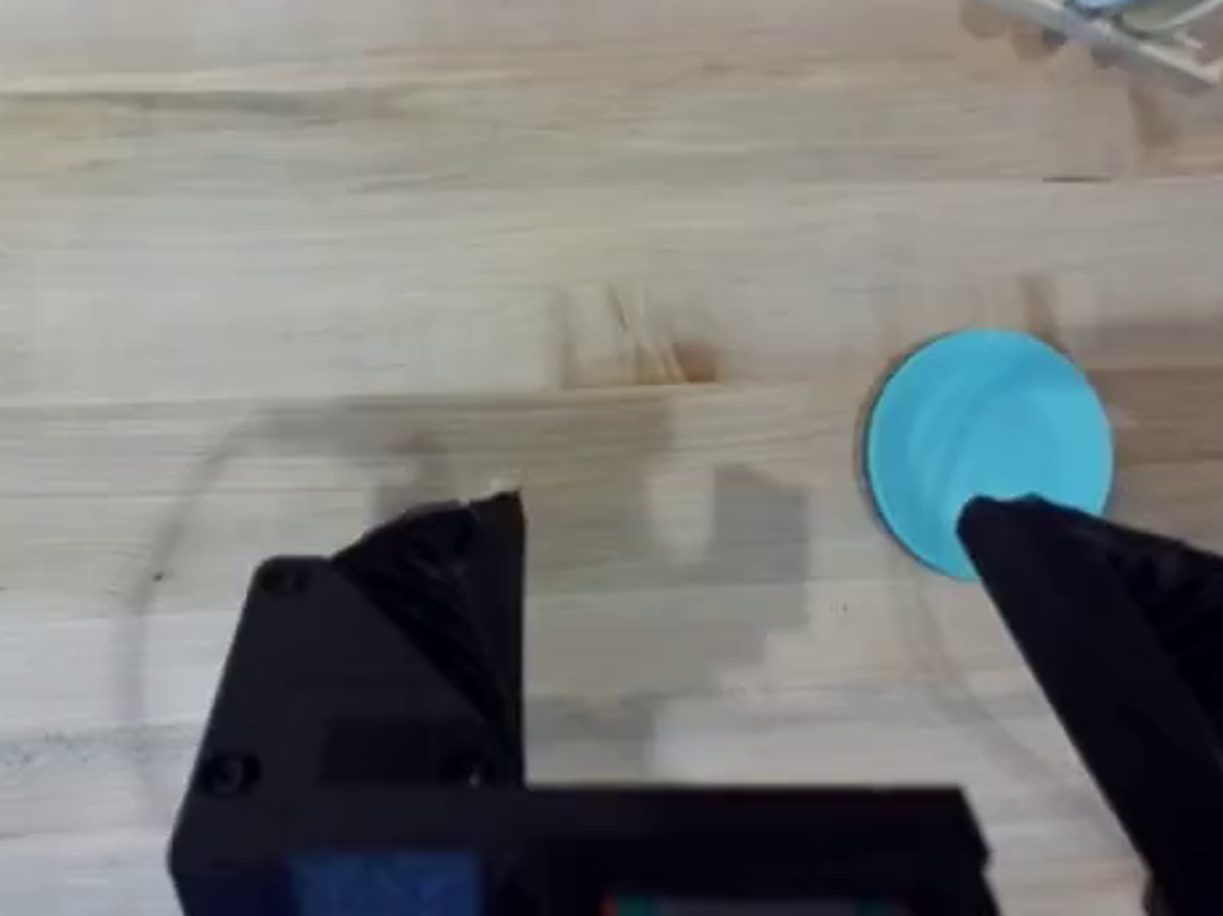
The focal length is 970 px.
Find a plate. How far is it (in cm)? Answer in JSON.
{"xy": [988, 452], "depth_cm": 44.3}
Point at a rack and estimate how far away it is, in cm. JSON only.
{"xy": [1120, 9], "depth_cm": 42.6}
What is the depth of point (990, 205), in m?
0.45
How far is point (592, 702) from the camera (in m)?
0.43
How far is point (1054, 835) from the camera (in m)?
0.44
